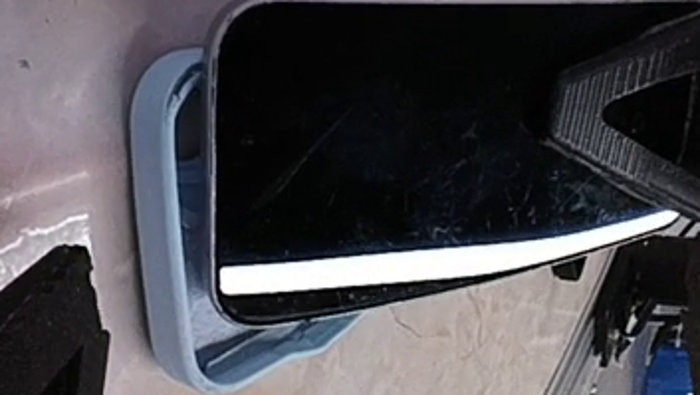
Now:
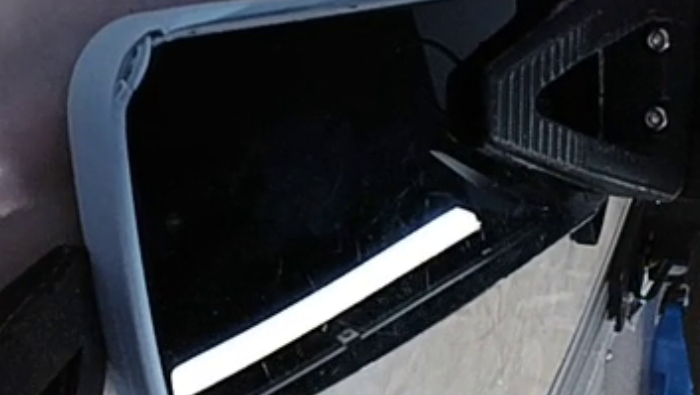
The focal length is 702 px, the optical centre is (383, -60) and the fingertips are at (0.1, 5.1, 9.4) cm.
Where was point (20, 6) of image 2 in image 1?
[79, 56]
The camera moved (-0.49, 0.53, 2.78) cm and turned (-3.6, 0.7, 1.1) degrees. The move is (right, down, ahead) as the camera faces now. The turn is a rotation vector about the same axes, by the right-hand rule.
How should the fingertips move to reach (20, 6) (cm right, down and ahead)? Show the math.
In image 1: (79, 56)
Lens distortion: too large to triangulate
Depth by eye ≈ 9.2 cm
Right of the camera ≈ -5.2 cm
Down from the camera ≈ 1.0 cm
Offset = (right, down, depth) - fingertips = (-5.2, 1.0, 9.2) - (0.1, 5.1, 9.4) = (-5.3, -4.1, -0.2) cm
Between the fingers? no
